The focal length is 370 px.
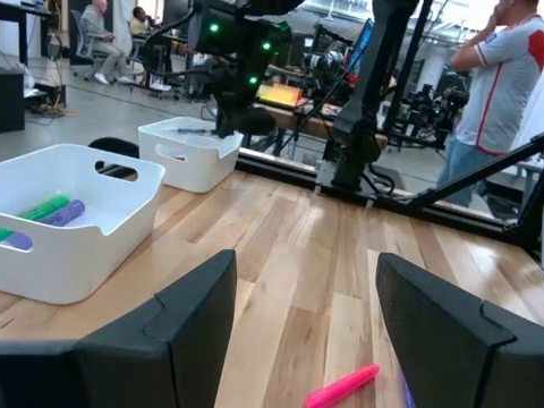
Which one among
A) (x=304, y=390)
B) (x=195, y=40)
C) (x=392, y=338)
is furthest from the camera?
(x=195, y=40)

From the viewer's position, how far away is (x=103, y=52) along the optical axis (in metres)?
4.62

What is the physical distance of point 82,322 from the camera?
31.0 centimetres

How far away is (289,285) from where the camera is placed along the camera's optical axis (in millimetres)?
425

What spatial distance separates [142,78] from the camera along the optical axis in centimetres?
481.9

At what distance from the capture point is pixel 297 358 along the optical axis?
12.67 inches

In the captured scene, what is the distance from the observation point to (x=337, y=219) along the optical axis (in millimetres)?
641

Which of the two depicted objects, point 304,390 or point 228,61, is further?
point 228,61

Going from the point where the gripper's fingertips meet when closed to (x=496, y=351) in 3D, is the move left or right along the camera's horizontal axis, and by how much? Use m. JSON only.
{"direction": "right", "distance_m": 0.023}

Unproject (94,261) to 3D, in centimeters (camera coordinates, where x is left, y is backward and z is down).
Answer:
(15.6, -32.4, 5.0)

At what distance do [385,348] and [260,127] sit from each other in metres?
0.37

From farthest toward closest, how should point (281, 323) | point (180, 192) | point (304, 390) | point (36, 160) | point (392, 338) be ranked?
point (180, 192), point (36, 160), point (281, 323), point (304, 390), point (392, 338)

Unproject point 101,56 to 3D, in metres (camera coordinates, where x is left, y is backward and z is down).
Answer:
(2.136, -4.638, -1.854)

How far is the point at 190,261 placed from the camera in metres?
0.43

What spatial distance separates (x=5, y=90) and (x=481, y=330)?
447.1 centimetres

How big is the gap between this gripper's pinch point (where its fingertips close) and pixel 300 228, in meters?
0.47

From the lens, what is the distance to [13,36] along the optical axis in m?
4.33

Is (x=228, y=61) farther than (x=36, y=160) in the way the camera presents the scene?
Yes

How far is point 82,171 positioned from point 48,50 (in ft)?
17.06

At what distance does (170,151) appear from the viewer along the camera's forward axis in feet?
2.02

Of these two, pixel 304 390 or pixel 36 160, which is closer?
pixel 304 390

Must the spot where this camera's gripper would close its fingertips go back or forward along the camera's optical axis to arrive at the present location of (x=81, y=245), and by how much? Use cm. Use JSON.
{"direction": "forward", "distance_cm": 19.1}

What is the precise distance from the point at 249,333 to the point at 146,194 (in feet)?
0.76

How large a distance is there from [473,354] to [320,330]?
1.033 feet

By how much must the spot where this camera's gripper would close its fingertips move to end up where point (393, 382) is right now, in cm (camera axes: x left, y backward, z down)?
(-9.4, -20.9, 13.8)

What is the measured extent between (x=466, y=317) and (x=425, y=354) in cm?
1.7

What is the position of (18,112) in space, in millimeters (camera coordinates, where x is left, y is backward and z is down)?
(2510, -3676, -904)
